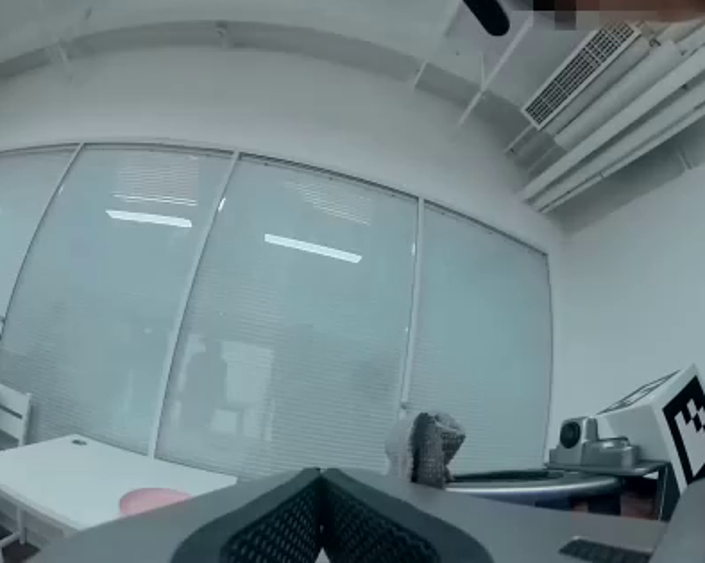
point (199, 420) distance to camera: 0.9 meters
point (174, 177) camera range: 1.3 meters
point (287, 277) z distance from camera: 1.2 meters
